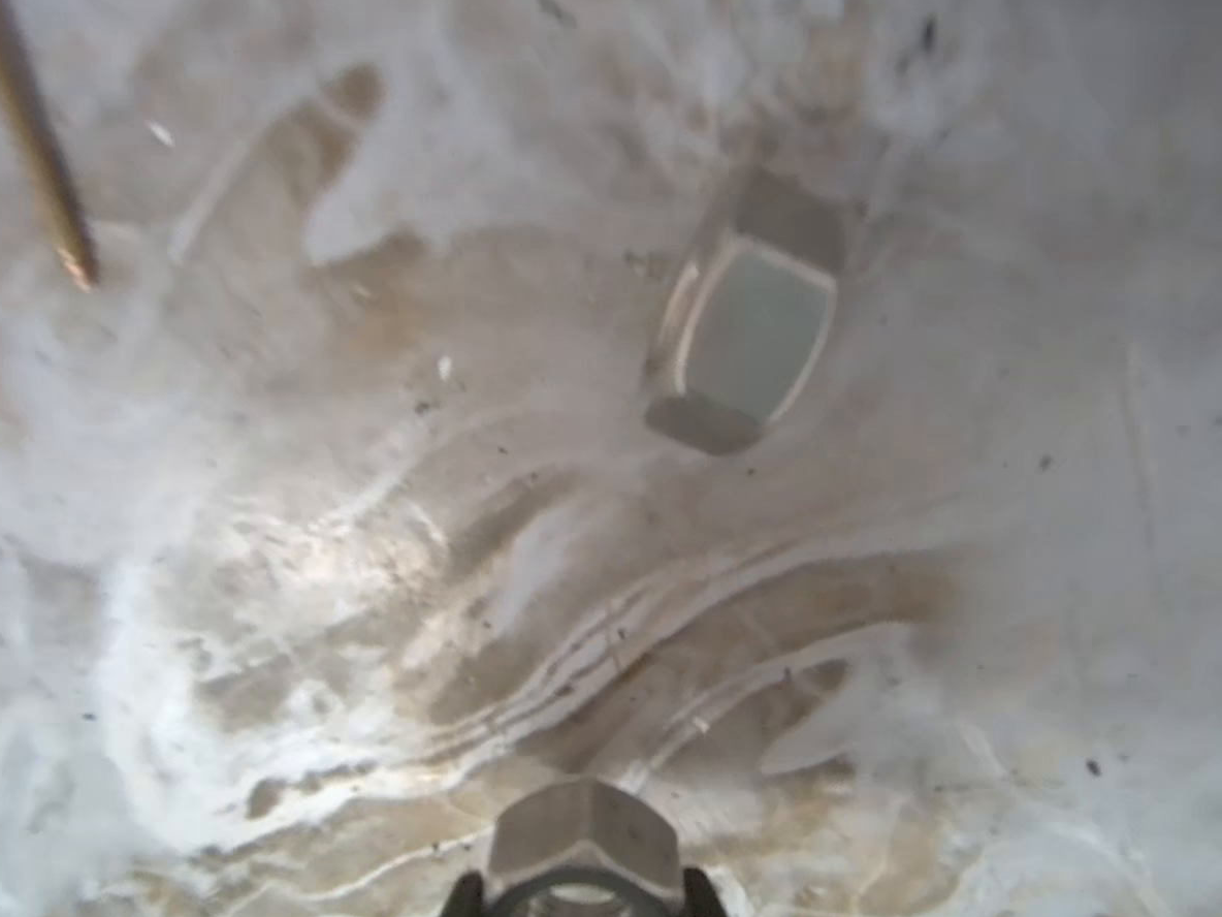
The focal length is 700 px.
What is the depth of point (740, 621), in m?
0.100
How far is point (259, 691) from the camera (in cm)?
10.7
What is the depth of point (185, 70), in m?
0.079
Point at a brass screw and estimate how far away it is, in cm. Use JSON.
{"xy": [8, 54], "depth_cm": 7.9}
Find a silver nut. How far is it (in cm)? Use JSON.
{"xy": [586, 888], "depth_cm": 9.1}
